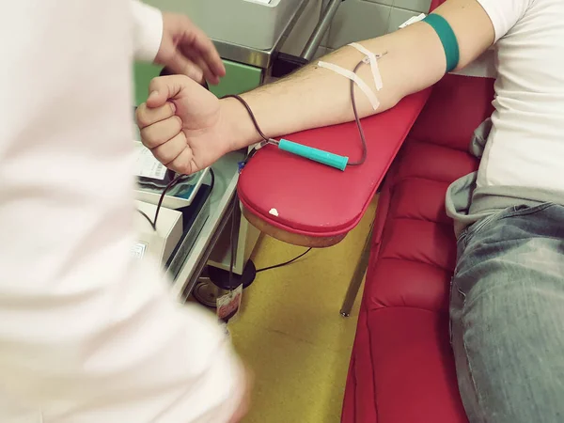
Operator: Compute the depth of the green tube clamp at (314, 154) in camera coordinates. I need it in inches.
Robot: Approximately 42.2 inches.
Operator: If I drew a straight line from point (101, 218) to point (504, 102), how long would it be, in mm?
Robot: I get 859 millimeters.
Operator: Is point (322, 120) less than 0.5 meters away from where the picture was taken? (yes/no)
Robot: no
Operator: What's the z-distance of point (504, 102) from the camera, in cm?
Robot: It's roughly 130.1 centimeters from the lens.
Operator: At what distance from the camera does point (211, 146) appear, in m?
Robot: The depth is 1.094 meters.
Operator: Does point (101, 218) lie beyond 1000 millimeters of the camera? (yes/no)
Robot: no
